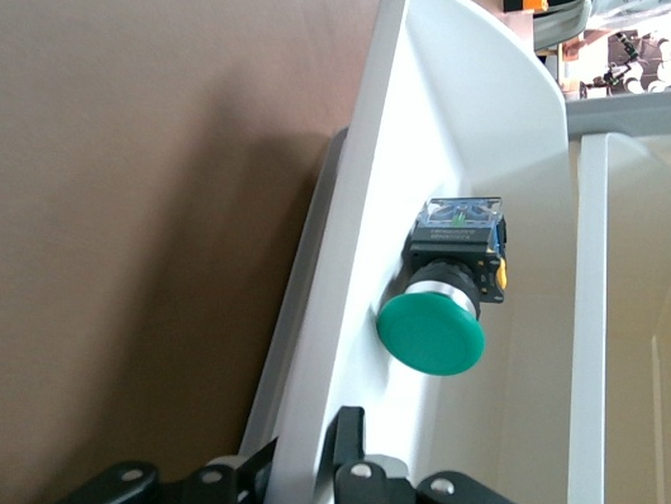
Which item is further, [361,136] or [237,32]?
[237,32]

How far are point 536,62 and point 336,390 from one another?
6.59 inches

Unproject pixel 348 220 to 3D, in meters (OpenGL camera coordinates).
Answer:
(0.004, 0.009, -0.145)

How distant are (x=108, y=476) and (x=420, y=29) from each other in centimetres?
18.7

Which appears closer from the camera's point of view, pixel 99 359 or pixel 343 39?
pixel 99 359

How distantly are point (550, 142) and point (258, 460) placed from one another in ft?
0.687

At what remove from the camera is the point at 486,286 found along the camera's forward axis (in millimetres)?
196

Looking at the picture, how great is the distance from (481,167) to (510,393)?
0.123 meters

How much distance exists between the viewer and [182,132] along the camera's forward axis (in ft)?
0.667

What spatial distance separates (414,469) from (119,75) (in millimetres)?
201

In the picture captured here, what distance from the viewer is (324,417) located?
0.125 m

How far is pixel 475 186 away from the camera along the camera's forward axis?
0.908 ft

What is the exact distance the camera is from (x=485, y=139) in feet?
0.825

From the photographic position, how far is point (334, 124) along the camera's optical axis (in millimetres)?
316

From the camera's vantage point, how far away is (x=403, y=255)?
0.199 metres

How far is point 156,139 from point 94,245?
4.8cm

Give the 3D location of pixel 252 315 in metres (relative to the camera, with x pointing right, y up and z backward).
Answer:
(-0.041, -0.032, -0.249)

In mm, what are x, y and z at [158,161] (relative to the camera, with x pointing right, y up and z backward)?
(-68, 35, -193)

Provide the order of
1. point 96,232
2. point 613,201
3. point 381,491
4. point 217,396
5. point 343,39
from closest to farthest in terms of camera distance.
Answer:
point 381,491 → point 96,232 → point 217,396 → point 613,201 → point 343,39

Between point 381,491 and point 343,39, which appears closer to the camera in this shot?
point 381,491

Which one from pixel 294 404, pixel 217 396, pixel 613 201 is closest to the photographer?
pixel 294 404

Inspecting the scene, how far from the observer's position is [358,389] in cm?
17.0

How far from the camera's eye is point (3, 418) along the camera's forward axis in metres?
0.147
